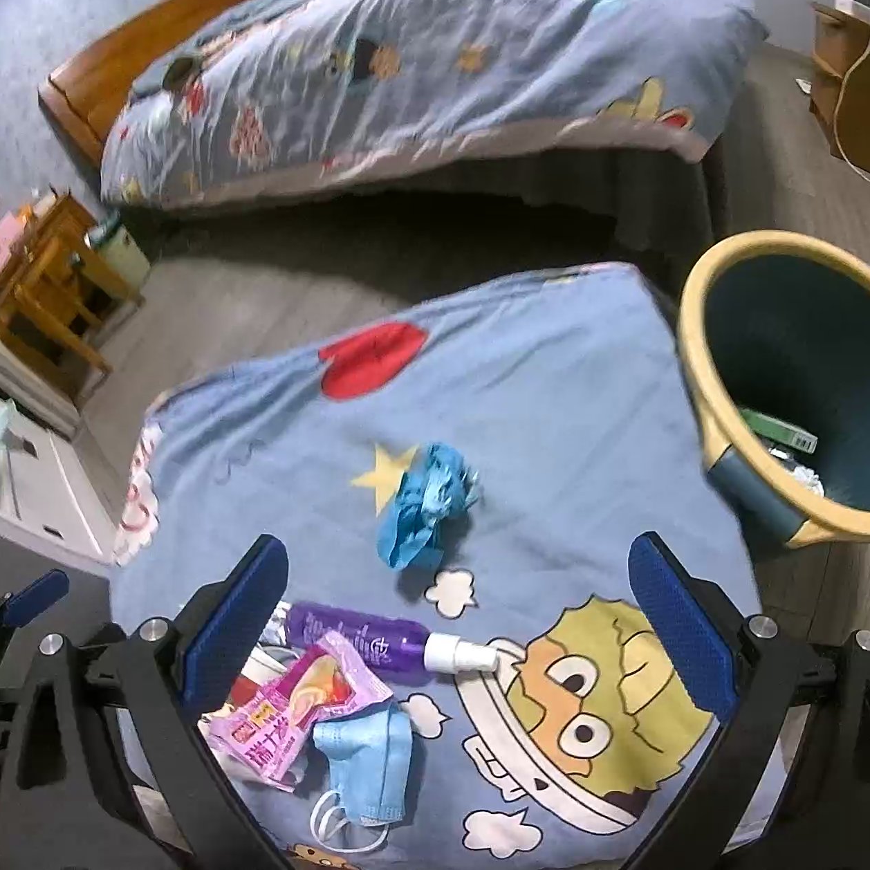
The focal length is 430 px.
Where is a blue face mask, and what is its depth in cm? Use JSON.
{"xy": [368, 750], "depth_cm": 16.9}
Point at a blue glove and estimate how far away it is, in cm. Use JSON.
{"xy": [438, 487], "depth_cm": 23.3}
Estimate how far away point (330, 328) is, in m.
0.714
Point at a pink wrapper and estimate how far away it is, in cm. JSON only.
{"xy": [330, 680], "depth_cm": 19.2}
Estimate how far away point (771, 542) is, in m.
0.190
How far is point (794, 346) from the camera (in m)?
0.322
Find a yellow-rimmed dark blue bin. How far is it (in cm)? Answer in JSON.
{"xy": [795, 331], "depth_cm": 31.0}
